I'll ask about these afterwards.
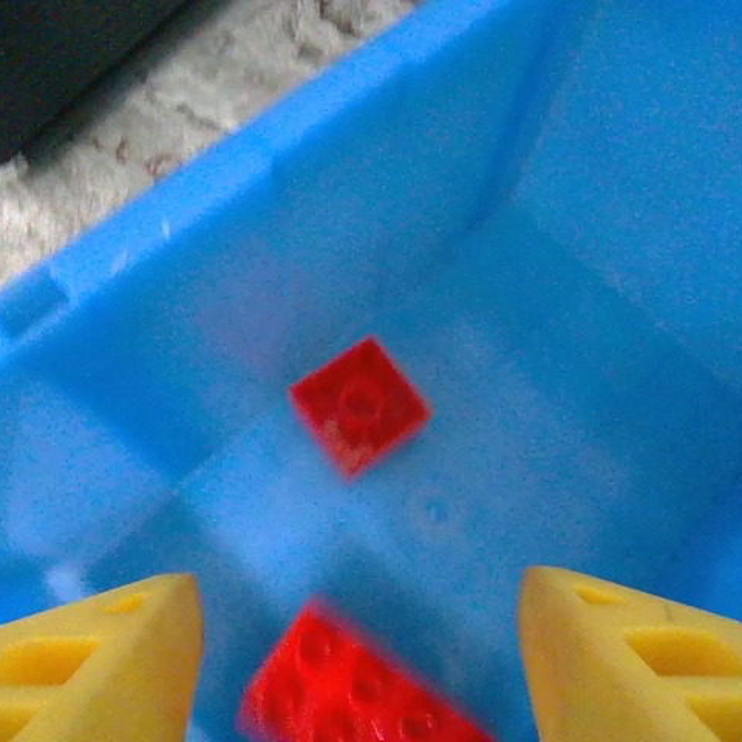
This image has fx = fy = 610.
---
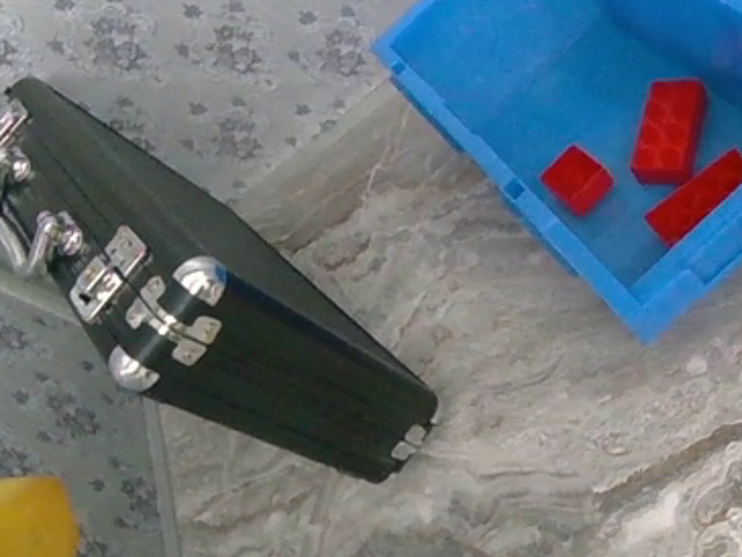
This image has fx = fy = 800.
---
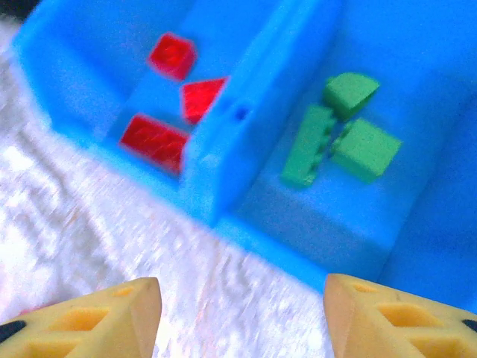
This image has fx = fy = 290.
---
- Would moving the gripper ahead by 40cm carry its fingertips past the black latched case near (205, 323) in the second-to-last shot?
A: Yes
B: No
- A
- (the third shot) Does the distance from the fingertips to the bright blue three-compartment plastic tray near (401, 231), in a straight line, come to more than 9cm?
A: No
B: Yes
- B
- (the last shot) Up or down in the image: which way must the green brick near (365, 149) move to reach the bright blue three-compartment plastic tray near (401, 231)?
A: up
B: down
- B
